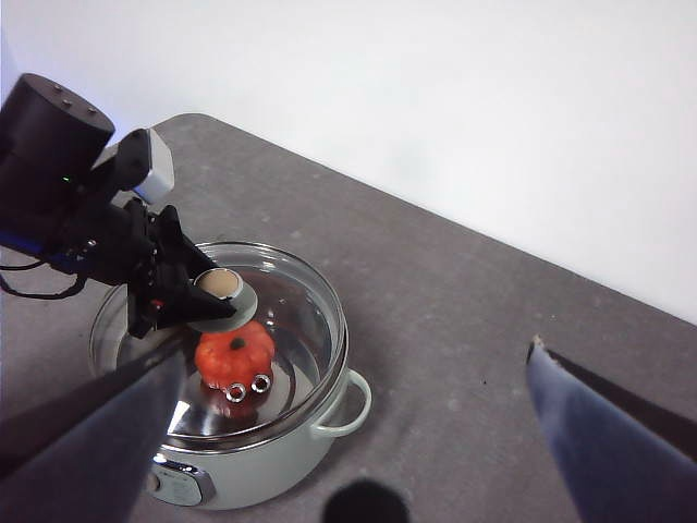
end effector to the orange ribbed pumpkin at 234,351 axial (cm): 32
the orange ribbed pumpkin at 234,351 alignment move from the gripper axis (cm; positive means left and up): 13, -20
